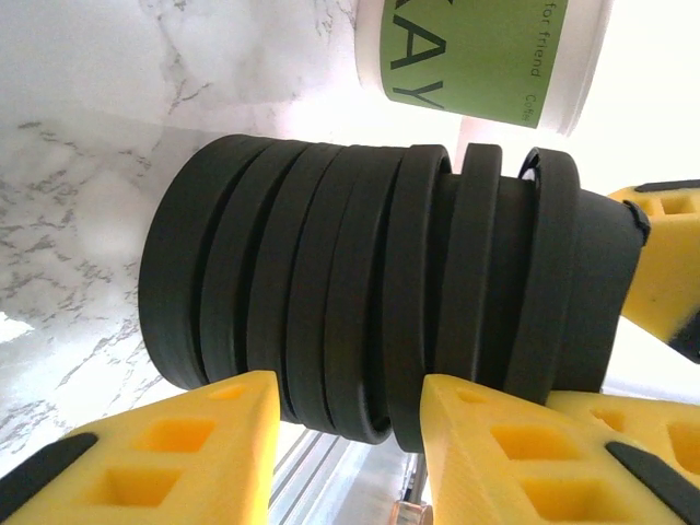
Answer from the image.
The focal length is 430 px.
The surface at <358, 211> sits 10.2 cm from the camera.
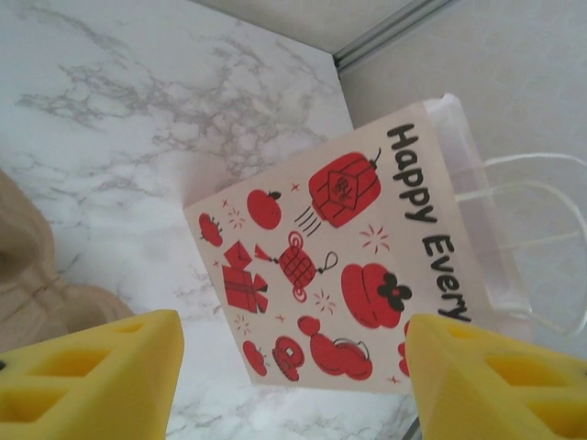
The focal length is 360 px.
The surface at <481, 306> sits 22.7 cm from the camera.
